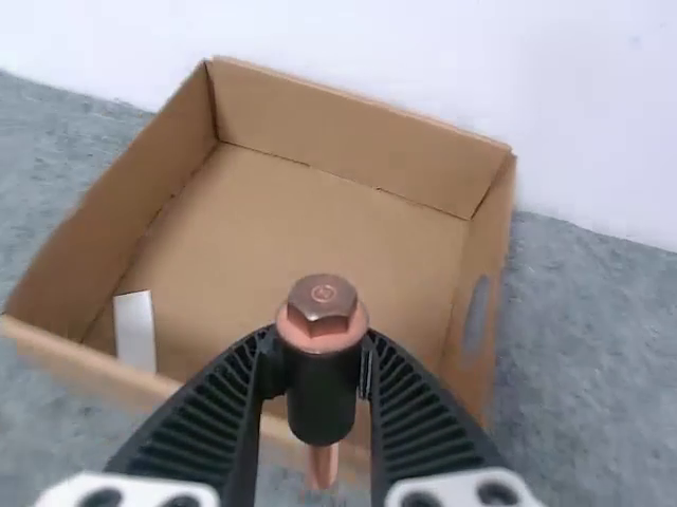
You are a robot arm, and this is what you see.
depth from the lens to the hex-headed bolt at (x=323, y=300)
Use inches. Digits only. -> 4.4
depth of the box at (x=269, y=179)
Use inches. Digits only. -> 12.4
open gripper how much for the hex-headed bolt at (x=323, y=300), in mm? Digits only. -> 17
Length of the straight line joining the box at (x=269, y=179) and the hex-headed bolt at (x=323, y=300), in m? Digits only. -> 0.216
